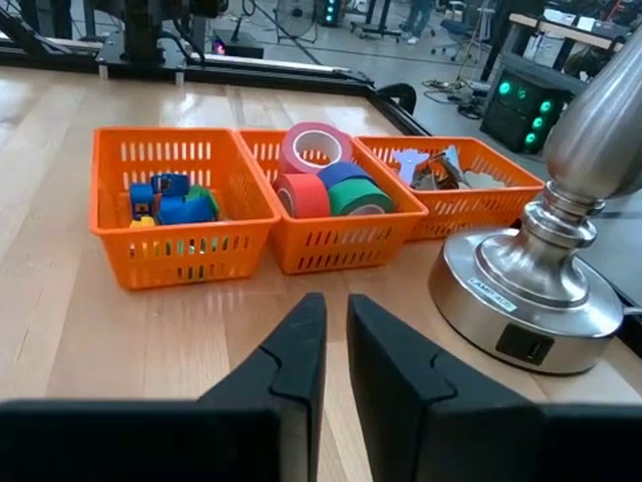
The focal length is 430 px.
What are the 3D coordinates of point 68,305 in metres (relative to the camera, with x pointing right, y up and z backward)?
(-0.155, -0.040, -0.257)

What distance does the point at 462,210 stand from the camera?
37.8cm

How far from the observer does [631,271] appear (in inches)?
82.56

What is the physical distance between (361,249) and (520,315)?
0.373ft

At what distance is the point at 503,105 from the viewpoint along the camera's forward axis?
3.398m

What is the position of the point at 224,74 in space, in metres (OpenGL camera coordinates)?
(-0.153, 0.261, -0.670)

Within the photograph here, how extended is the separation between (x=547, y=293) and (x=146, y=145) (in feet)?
1.055

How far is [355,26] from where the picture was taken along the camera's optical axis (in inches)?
198.05

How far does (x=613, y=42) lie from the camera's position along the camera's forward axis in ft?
9.204

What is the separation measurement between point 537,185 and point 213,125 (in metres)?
0.365

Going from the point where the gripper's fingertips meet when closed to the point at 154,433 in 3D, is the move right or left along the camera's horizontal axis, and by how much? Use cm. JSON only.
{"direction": "left", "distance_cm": 1.8}

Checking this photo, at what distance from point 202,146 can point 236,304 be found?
0.159 metres

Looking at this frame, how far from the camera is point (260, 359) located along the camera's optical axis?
0.070 meters

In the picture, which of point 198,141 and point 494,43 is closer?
point 198,141

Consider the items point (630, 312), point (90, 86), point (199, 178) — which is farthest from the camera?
point (90, 86)

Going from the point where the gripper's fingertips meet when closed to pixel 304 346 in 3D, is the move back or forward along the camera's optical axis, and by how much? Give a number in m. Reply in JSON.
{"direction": "back", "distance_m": 0.034}

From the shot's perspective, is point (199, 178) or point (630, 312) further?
point (199, 178)

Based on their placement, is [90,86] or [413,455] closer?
[413,455]

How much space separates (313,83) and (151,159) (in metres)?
0.428

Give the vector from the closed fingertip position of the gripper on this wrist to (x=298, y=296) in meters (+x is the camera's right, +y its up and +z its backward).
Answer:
(-0.021, -0.020, -0.195)

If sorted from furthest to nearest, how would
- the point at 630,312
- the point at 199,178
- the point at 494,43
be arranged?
the point at 494,43
the point at 199,178
the point at 630,312

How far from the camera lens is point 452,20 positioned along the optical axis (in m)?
4.928

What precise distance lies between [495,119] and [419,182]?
3.447 m

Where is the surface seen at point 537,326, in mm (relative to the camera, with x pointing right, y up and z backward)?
(132, -52, -272)

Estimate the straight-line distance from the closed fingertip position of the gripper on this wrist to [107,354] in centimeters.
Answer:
18.1

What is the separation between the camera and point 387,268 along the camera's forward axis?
0.352 m

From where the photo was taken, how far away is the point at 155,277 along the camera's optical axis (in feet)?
0.903
